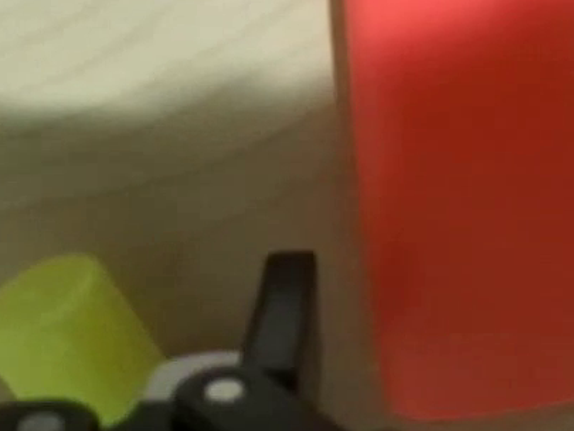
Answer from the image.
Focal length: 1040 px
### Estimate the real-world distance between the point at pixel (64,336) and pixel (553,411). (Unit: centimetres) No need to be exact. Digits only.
9

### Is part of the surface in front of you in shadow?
Yes, part is shaded.

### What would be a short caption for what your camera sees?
Gripper near yellow-green and red objects

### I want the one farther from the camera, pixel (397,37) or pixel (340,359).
pixel (340,359)

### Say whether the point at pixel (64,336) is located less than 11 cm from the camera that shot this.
No

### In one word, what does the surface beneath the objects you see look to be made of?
Wood

